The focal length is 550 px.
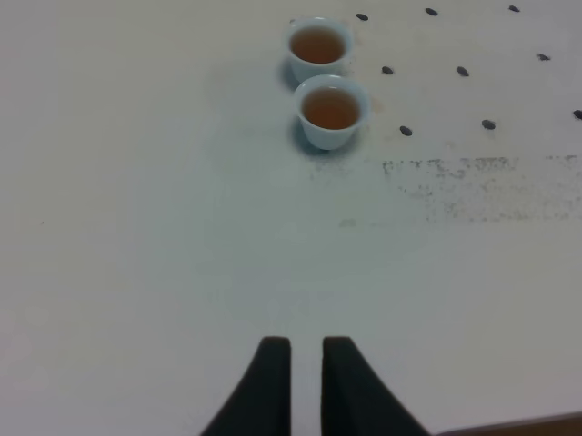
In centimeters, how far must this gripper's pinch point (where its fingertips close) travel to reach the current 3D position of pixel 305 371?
21.8

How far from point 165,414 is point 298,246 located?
5.41 inches

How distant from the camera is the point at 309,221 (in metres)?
0.395

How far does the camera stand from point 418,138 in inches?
17.73

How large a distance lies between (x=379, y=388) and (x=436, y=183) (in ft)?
1.136

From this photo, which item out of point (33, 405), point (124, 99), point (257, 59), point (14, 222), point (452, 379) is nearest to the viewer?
point (33, 405)

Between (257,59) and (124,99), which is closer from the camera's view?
(124,99)

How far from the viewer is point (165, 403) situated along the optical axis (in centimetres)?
31.5

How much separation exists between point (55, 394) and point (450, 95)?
0.379m

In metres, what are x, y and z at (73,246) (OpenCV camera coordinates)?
(-0.146, 0.016, 0.364)

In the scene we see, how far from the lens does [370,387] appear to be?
0.099 meters

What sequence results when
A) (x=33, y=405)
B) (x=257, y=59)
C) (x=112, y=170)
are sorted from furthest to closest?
(x=257, y=59) > (x=112, y=170) > (x=33, y=405)

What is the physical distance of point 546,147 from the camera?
1.507 feet

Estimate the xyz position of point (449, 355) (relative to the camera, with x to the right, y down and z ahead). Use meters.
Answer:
(0.097, 0.085, 0.350)

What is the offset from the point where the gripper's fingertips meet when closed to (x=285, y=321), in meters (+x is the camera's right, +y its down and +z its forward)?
(-0.010, 0.033, 0.227)

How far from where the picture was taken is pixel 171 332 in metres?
0.339

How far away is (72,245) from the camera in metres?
0.364

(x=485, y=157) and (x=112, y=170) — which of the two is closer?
(x=112, y=170)

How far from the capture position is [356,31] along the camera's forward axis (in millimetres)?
516

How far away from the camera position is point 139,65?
46.2 cm

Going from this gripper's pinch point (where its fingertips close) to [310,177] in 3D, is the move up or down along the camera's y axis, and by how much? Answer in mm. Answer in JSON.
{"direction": "up", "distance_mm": 63}

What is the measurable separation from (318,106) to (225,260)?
0.145 metres

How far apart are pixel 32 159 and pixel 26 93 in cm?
6.8

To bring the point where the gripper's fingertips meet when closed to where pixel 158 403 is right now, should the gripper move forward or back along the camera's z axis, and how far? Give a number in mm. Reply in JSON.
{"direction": "forward", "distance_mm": 191}

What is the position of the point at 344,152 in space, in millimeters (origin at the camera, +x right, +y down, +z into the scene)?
(38, -55, 434)

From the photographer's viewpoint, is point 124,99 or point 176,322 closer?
point 176,322

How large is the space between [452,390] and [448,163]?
0.182 metres
